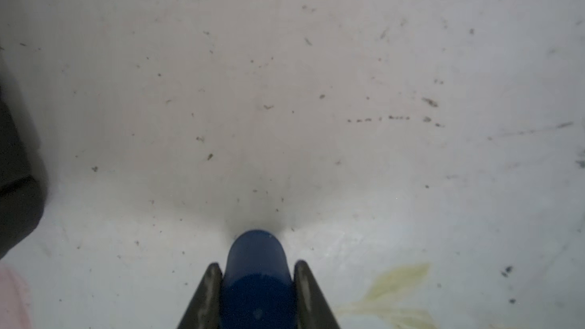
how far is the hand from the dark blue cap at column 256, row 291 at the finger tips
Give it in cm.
Right now, the dark blue cap at column 256, row 291 is 1.8 centimetres from the gripper tips.

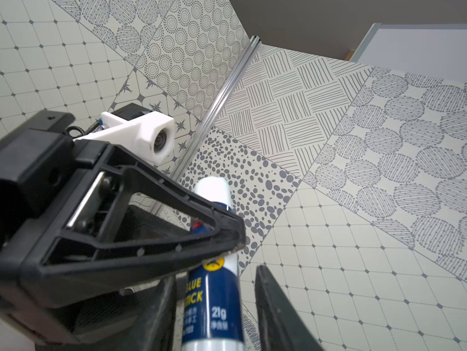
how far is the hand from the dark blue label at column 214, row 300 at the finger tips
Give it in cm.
Right now, the dark blue label at column 214, row 300 is 1.3 centimetres from the gripper tips.

